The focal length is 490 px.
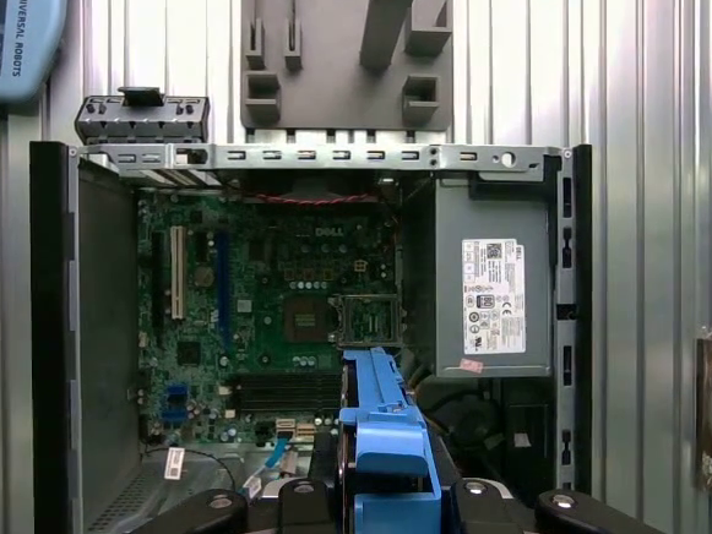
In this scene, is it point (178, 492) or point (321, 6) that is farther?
point (321, 6)

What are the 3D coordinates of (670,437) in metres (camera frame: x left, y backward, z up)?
(-0.330, -0.503, -0.179)

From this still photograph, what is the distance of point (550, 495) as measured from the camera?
0.353 feet

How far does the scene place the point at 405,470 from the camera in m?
0.116

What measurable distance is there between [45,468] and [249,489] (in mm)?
162

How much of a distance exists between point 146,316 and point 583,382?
374 mm

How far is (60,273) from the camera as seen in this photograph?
299mm

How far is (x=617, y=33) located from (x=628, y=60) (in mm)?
30

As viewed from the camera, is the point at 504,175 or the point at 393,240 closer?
the point at 504,175

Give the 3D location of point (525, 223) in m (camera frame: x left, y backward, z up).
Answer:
(-0.115, -0.329, 0.029)

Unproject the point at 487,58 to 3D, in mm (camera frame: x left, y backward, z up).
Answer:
(-133, -492, 213)

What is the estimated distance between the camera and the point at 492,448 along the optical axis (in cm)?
46.5

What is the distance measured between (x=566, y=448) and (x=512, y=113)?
32.8 cm

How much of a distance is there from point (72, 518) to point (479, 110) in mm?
480

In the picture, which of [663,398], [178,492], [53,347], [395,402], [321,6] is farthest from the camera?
[663,398]

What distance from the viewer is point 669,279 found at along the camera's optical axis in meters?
0.503

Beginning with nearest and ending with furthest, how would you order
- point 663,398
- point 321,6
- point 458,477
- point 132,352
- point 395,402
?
point 458,477 → point 395,402 → point 132,352 → point 321,6 → point 663,398

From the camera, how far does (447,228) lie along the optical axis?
0.327m

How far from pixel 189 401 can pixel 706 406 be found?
1.709ft

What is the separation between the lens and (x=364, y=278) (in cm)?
46.3

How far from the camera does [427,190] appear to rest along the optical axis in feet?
1.153

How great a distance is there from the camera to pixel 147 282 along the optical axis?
0.453m

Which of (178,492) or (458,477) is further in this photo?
(178,492)
